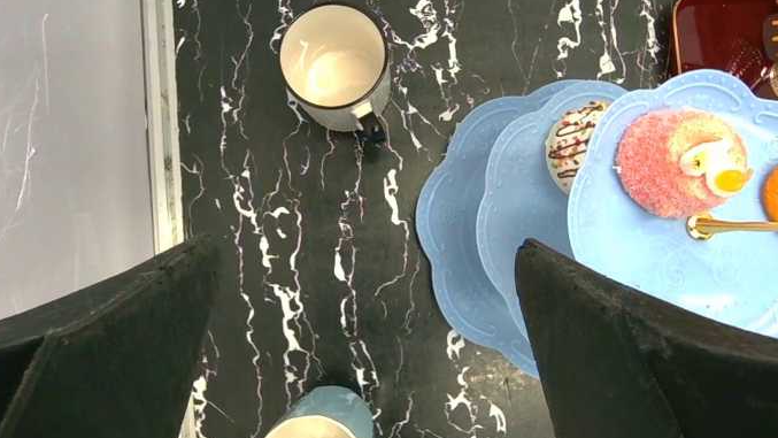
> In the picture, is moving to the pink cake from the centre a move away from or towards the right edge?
towards
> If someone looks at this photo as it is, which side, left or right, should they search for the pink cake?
right
